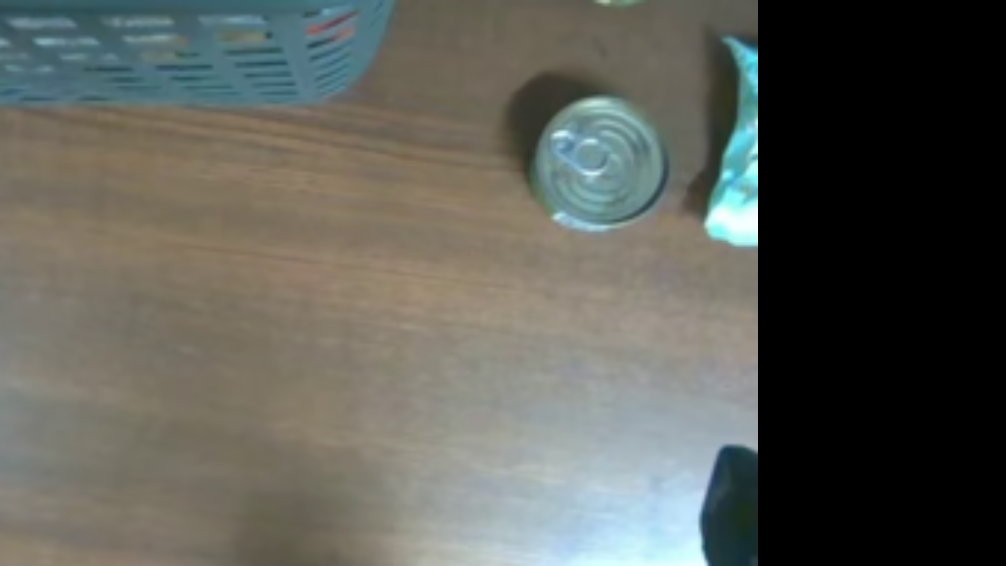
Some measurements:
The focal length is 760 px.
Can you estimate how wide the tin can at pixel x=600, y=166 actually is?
~0.077 m
